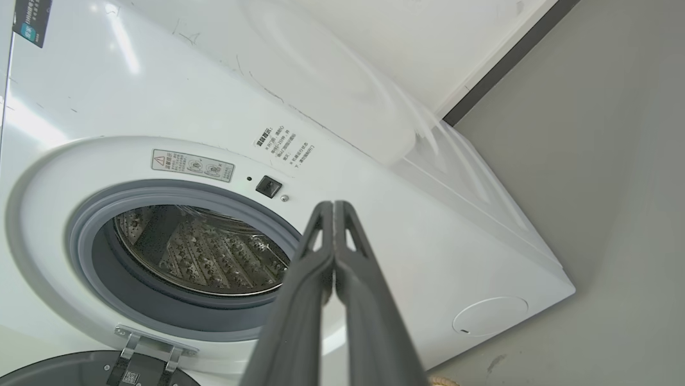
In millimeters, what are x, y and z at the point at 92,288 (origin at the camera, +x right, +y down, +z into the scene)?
(-373, 142, 449)

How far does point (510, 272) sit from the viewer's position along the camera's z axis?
0.432 metres

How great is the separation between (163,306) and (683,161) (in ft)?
2.756

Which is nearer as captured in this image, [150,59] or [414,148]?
[150,59]

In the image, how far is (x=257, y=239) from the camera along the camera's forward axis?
33.75 inches

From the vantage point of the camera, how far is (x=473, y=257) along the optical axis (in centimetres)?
40.5

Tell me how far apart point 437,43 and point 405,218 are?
2.149ft

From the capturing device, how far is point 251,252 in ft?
2.764

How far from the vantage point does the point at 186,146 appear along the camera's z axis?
311 millimetres

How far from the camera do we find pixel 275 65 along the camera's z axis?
322mm

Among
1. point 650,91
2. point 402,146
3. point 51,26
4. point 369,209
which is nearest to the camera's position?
point 51,26

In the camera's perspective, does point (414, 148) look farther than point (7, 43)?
Yes

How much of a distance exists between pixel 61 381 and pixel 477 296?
628mm

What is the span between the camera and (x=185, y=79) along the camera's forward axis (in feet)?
0.831

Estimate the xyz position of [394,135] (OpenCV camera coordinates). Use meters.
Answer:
(0.069, -0.078, 0.428)

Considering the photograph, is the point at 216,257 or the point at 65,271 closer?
the point at 65,271

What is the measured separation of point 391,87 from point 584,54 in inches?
16.60

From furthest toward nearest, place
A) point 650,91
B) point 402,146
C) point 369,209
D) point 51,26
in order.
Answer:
point 650,91
point 402,146
point 369,209
point 51,26

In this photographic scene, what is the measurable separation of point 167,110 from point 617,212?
63.2cm

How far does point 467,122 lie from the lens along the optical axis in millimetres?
925

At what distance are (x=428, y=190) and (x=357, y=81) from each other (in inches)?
9.72

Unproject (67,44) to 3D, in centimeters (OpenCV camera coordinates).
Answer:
(-21.7, -11.7, 23.2)

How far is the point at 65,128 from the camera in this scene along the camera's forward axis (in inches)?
10.76
